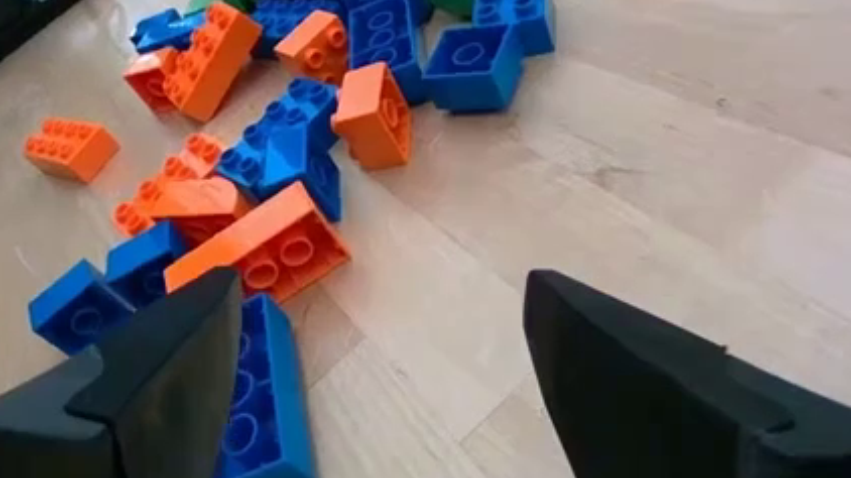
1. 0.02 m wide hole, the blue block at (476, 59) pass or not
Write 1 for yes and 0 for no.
0
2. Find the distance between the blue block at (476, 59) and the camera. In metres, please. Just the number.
0.268
